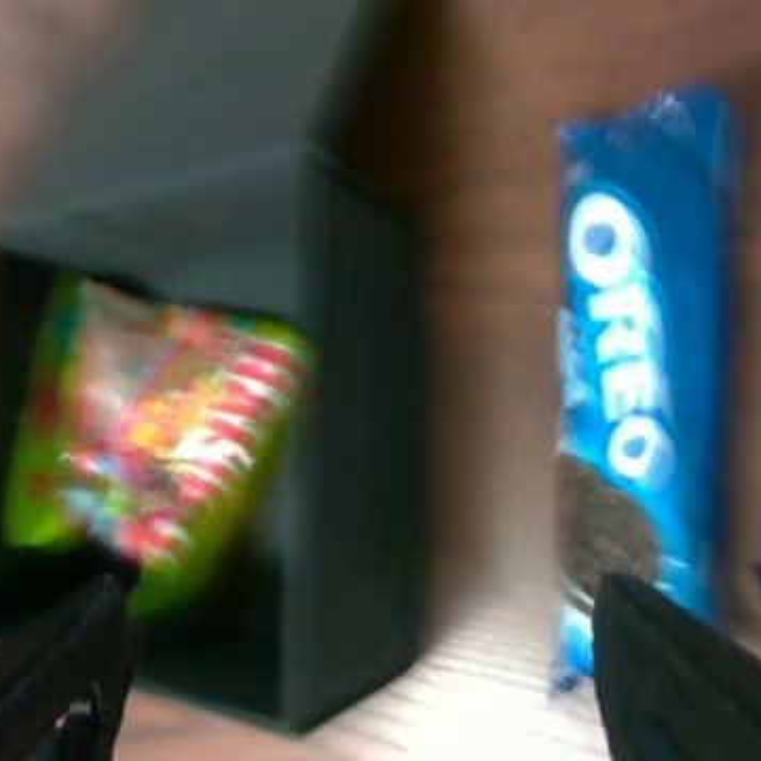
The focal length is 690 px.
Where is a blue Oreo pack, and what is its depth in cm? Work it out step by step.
Pixel: (650, 159)
Endpoints: (562, 387), (724, 389)
Size in pixels = sqrt((724 - 562)^2 + (389 - 387)^2) = 162 px
Real size: about 4.6 cm
Distance from the camera = focal length * real size / size in pixels = 690 * 4.6 / 162 = 19.6 cm
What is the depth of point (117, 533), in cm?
30.7
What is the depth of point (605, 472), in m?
0.20
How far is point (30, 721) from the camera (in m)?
0.07
